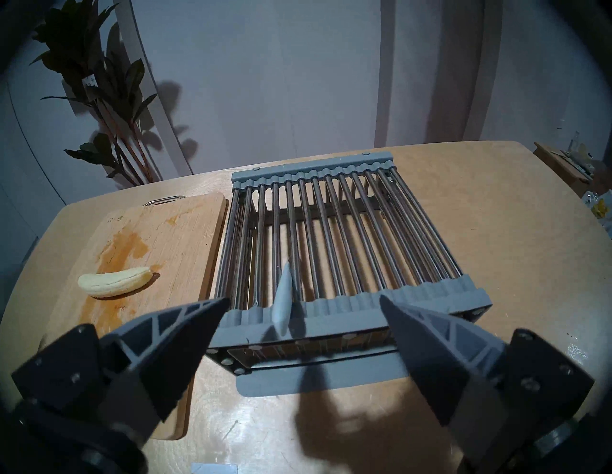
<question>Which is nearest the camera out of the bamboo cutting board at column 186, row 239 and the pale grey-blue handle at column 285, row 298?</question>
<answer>Going with the pale grey-blue handle.</answer>
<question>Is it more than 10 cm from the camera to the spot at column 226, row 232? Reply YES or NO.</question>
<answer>YES.</answer>
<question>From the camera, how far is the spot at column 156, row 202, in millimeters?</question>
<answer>I'd estimate 433 mm.</answer>
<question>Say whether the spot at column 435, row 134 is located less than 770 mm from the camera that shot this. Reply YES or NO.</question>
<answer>NO.</answer>
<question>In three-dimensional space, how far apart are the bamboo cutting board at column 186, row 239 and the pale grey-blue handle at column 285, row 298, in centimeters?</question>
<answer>It comes to 25 cm.</answer>
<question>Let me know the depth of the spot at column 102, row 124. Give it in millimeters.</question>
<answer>It's roughly 1158 mm from the lens.</answer>
